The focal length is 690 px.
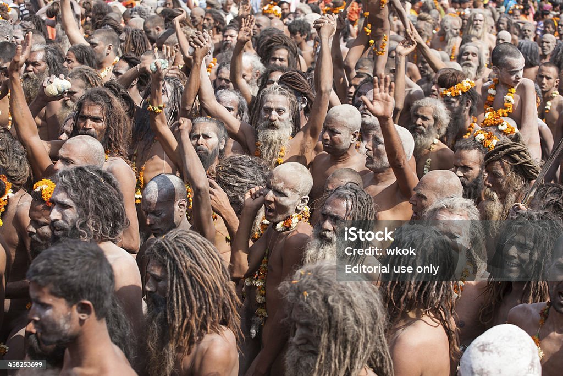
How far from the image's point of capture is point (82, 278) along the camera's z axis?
2887 mm

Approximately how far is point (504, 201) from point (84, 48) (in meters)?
5.43

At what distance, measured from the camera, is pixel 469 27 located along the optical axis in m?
13.6

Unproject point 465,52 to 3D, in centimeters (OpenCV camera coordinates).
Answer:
(288, -212, 1086)

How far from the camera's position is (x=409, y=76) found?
10.6 metres

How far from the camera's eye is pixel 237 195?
5.88 m

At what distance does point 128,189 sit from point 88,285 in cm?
235

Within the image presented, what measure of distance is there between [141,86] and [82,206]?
14.6 feet

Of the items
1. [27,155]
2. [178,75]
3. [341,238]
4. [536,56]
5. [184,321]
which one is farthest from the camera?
[536,56]

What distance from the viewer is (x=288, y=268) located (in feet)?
15.0

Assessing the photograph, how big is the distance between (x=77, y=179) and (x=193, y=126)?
2.23 m

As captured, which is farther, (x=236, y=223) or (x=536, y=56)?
(x=536, y=56)

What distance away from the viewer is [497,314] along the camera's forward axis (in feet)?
14.6

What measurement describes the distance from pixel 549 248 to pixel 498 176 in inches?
69.9

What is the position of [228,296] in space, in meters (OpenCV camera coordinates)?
(-0.29, 0.58, 3.74)

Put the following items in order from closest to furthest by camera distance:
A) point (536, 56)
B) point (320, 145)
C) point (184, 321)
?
1. point (184, 321)
2. point (320, 145)
3. point (536, 56)

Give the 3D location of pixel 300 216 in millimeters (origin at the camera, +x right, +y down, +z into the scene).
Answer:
(134, 198, 4914)

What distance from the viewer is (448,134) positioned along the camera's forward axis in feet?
26.3

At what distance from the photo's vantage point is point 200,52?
6508 mm

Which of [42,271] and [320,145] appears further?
[320,145]

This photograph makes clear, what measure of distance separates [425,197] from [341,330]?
242cm

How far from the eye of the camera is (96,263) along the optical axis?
2.98 meters

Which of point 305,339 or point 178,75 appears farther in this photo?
point 178,75
